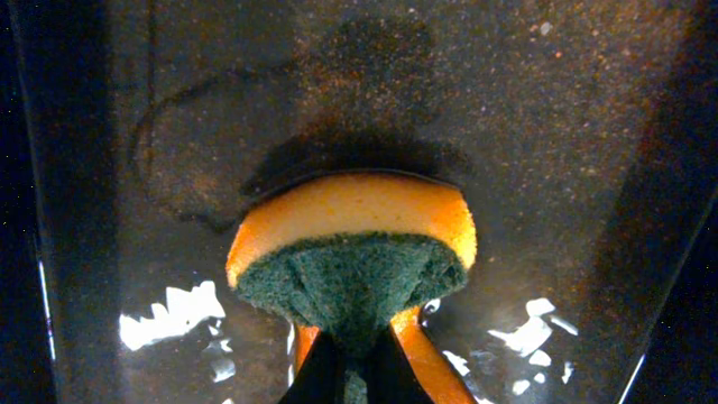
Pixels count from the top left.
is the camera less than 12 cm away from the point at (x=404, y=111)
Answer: Yes
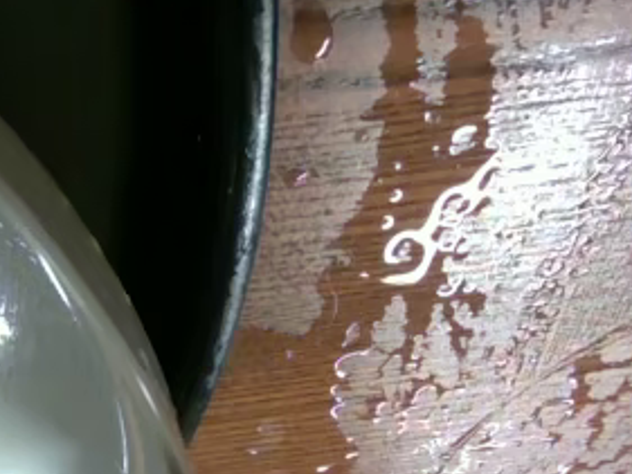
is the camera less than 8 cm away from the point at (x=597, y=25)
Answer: No
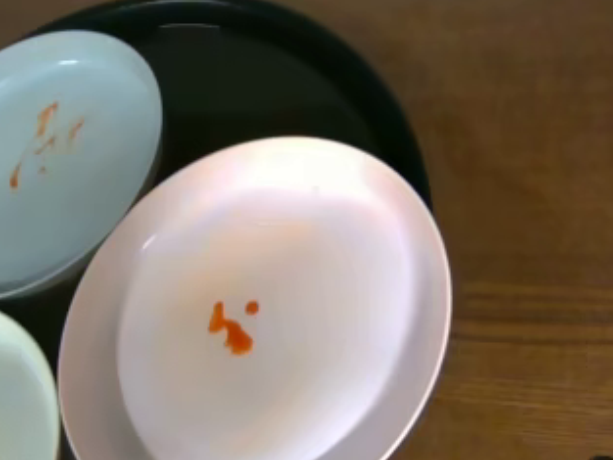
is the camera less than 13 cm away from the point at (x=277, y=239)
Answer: No
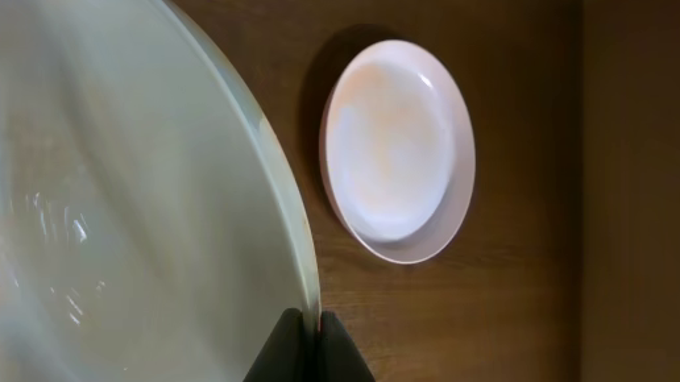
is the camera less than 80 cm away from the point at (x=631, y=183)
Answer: Yes
